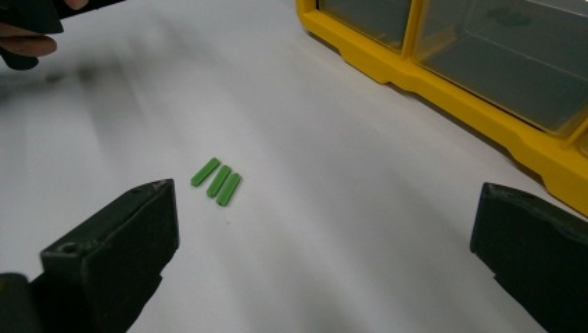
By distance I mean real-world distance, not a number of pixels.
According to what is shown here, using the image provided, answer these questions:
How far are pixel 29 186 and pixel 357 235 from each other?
0.815 ft

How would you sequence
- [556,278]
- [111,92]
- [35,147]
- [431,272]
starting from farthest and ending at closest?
[111,92] → [35,147] → [431,272] → [556,278]

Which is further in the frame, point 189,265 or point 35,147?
point 35,147

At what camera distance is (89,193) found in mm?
221

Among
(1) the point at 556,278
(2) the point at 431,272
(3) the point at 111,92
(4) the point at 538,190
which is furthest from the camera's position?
(3) the point at 111,92

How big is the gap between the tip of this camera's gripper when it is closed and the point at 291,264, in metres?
0.077

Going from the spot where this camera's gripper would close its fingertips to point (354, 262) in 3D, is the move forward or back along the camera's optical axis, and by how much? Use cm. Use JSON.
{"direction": "forward", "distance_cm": 5.5}

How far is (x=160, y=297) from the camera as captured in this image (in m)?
0.167

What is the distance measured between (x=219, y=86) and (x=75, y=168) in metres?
0.138

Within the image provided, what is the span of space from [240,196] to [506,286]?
15.5 centimetres

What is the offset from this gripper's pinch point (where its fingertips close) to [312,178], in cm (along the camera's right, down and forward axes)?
(0.4, 0.1, 9.4)

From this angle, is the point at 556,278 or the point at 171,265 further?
the point at 171,265

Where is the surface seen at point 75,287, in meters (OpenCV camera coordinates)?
(-0.040, 0.022, 0.055)

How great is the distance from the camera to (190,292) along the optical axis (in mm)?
168

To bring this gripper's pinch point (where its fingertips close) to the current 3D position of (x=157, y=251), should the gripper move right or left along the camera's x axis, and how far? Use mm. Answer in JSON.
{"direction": "left", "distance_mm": 44}

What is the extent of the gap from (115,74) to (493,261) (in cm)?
36.2

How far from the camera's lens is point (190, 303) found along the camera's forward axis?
0.537ft

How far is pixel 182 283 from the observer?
0.561 ft

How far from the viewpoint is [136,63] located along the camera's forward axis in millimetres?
328

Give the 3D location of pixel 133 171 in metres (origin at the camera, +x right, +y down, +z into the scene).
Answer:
(-0.122, 0.004, 0.230)

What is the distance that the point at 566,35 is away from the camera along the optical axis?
147 millimetres

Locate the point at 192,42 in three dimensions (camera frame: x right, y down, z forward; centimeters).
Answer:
(-11.7, -14.2, 34.4)

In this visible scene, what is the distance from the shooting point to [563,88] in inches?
6.26

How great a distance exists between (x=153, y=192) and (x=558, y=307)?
99 millimetres

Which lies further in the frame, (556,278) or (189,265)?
(189,265)

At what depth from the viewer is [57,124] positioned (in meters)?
0.276

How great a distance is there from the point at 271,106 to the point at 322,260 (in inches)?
5.58
